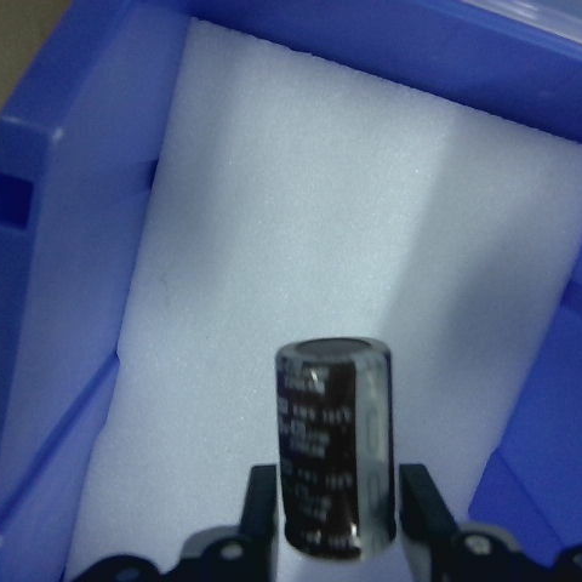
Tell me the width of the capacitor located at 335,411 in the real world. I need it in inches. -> 1.2 in
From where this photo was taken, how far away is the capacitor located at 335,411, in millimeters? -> 138 mm
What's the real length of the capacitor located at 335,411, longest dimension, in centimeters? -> 5.5 cm
